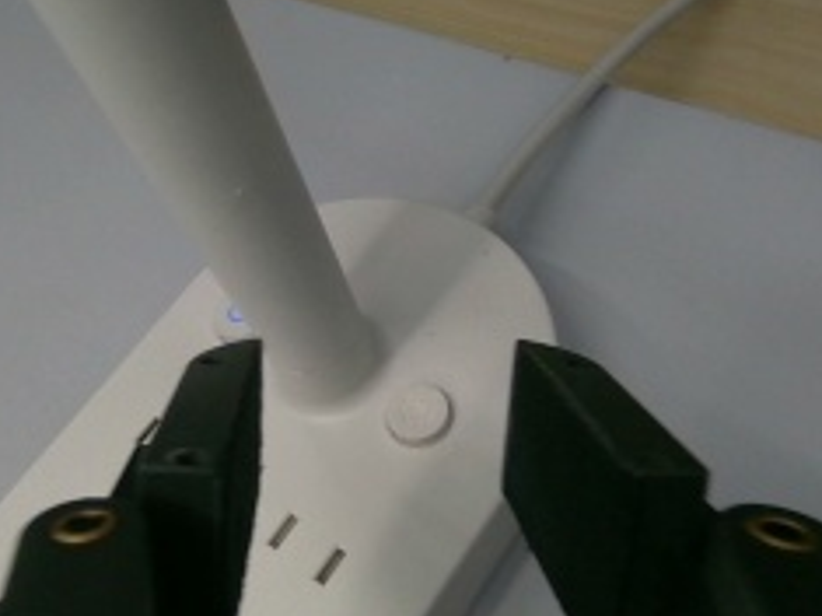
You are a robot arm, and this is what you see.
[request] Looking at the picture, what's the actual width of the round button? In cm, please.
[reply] 1.4 cm
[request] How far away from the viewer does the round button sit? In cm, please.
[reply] 16.0 cm
